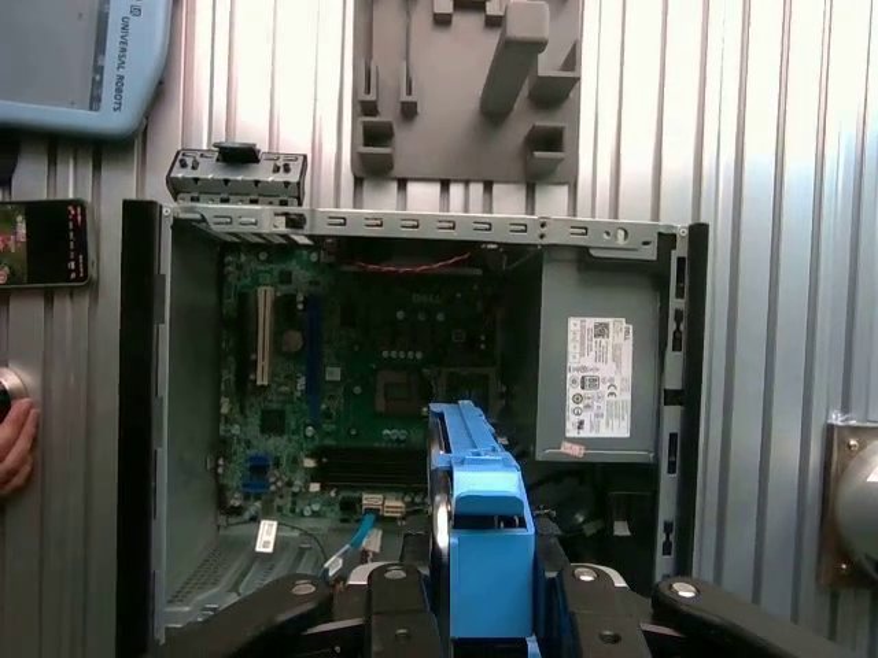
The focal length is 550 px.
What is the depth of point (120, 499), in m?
0.322
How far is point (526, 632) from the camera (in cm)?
13.0
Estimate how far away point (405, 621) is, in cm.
9.5
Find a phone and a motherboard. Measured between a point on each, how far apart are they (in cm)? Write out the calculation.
Phone: pixel (44, 233), depth ≈ 47.7 cm
Motherboard: pixel (339, 348), depth ≈ 48.3 cm
Difference in the image plane ≈ 28.2 cm
Depth difference = 48.3 − 47.7 = 0.6 cm
Straight-line distance = √(difference in the image plane² + depth difference²) = √(28.2² + 0.6²) = 28.2 cm
